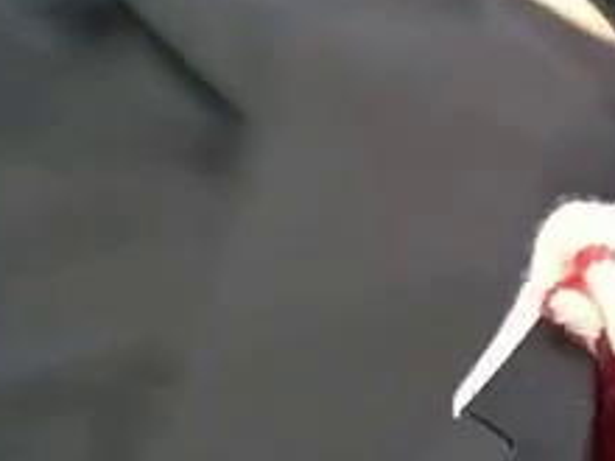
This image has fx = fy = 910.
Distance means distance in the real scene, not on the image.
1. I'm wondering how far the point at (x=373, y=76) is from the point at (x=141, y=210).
approx. 6.5 cm
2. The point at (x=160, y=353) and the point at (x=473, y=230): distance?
approx. 7.0 cm
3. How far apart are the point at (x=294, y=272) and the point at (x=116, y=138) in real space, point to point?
approx. 5.9 cm
